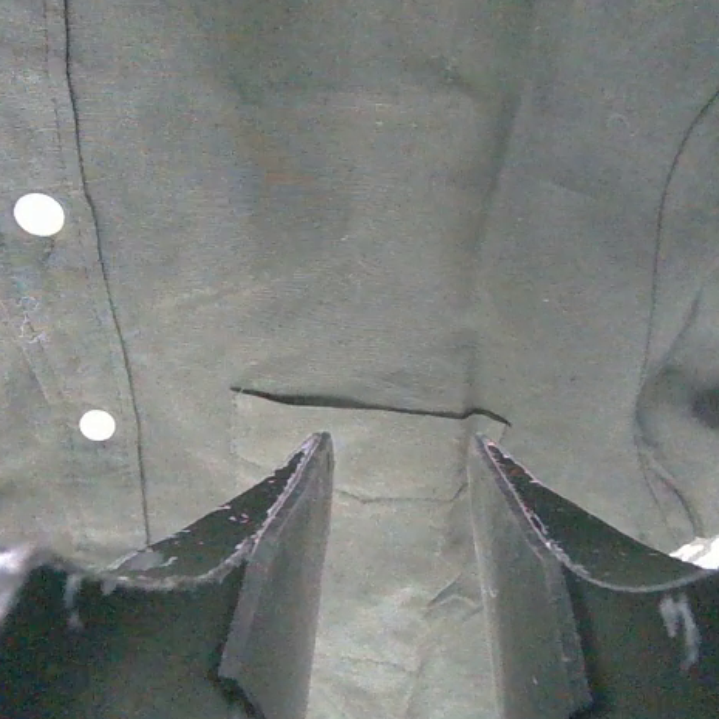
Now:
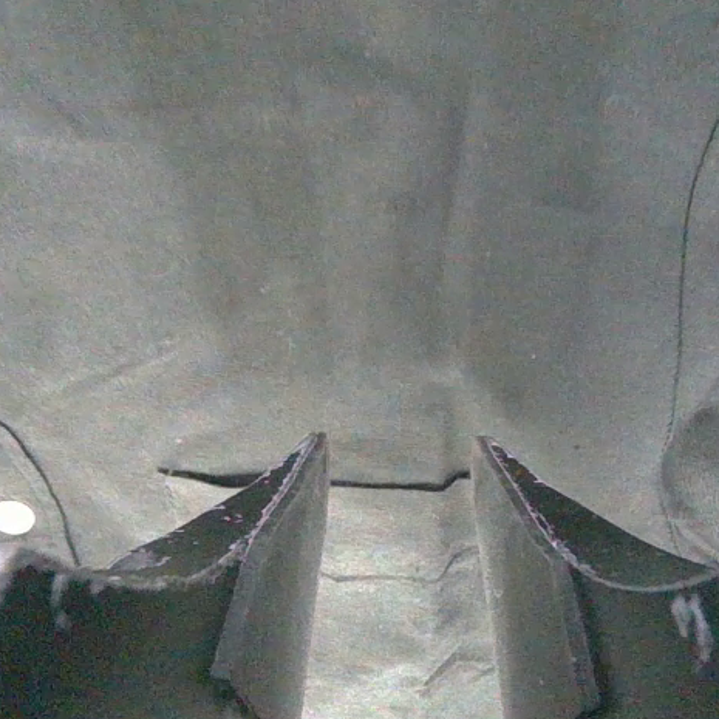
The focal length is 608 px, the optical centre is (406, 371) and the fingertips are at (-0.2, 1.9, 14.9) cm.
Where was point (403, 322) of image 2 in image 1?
[444, 275]
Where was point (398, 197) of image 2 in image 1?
[455, 174]
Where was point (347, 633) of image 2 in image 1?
[365, 554]
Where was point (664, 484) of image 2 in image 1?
[637, 419]
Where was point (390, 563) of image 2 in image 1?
[411, 484]
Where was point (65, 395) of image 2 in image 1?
[169, 313]
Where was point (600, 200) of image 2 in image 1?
[599, 189]
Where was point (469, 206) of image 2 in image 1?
[507, 185]
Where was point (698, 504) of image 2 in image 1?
[663, 440]
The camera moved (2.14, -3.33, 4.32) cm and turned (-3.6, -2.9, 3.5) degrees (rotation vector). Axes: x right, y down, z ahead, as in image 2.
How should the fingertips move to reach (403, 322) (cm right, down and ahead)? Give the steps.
In image 1: (444, 275)
Lens distortion: small
Without the rotation = (444, 275) rotated by (3.6, 2.9, -3.5) degrees = (468, 232)
Shift in y = 232 − 322 = -90 px
Pixels from centre = 232 − 371 = -139 px
Depth = (focal length × move down − pixels from centre × move ahead) / shift = (608 × (-3.33) − (-139) × 4.32) / (-90) = (-2024.64 − (-600.48)) / (-90) = -1424.16 / (-90) = 15.8 cm
Right of the camera = (x − centre x) × depth / focal length = (403 − 406) × 15.8 / 608 = -0.1 cm
Down from the camera = (y − centre y) × depth / focal length = (322 − 371) × 15.8 / 608 = -1.3 cm
Offset = (right, down, depth) − fingertips = (-0.1, -1.3, 15.8) − (-0.2, 1.9, 14.9) = (0.1, -3.2, 0.9) cm
Between the fingers? no
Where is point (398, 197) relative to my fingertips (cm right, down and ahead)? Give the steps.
In image 1: (455, 174)
Lens distortion: small
Without the rotation = (455, 174) rotated by (3.6, 2.9, -3.5) degrees = (474, 126)
Shift in x = 474 − 398 = 76 px
Pixels from centre = 474 − 406 = 68 px
Depth = (focal length × move right − pixels from centre × move ahead) / shift = (608 × 2.14 − 68 × 4.32) / 76 = (1301.12 − 293.76) / 76 = 1007.36 / 76 = 13.3 cm
Right of the camera = (x − centre x) × depth / focal length = (398 − 406) × 13.3 / 608 = -0.2 cm
Down from the camera = (y − centre y) × depth / focal length = (197 − 371) × 13.3 / 608 = -3.8 cm
Offset = (right, down, depth) − fingertips = (-0.2, -3.8, 13.3) − (-0.2, 1.9, 14.9) = (0.0, -5.7, -1.6) cm
Between the fingers? no
